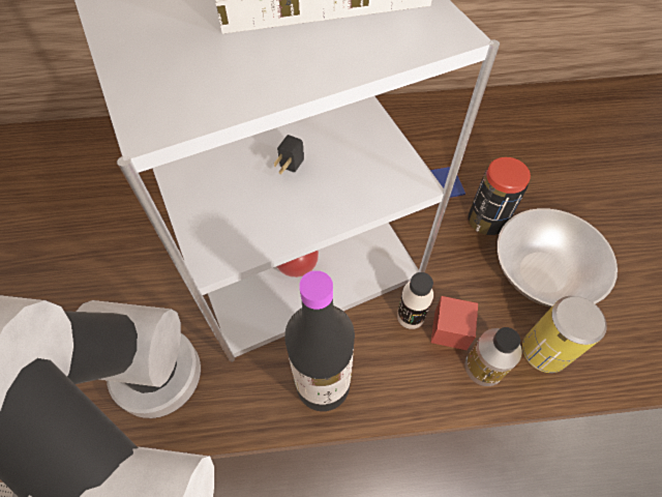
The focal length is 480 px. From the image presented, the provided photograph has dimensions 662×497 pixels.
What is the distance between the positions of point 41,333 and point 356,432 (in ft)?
1.400

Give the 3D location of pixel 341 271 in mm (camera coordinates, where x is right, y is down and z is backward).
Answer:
(17, 37, -757)

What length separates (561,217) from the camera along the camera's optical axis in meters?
0.770

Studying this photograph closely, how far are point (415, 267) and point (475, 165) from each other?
0.264m

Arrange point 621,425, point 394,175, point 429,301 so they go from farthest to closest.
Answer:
point 621,425, point 429,301, point 394,175

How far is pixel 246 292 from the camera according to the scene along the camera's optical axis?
2.425 feet

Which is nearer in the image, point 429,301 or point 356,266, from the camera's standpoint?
point 429,301

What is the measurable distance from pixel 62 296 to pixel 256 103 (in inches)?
22.04

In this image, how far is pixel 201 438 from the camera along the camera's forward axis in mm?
641

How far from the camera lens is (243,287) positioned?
2.441ft

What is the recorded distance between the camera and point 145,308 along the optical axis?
574 mm

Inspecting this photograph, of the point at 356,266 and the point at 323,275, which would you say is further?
the point at 356,266

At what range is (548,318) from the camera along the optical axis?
2.015ft

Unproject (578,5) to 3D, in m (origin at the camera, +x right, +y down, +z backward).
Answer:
(0.449, -0.440, -0.870)

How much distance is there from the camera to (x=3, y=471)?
12.32 inches

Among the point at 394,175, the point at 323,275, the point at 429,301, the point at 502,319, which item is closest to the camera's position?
the point at 323,275

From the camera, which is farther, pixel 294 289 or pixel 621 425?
pixel 621 425

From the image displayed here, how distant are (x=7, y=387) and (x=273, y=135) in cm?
42.2

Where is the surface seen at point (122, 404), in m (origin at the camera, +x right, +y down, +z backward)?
(-0.274, 0.205, -0.632)

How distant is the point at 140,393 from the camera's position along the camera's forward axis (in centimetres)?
63.8

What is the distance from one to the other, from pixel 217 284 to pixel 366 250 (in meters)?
0.315

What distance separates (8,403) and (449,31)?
440mm

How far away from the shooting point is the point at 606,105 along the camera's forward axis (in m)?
0.974
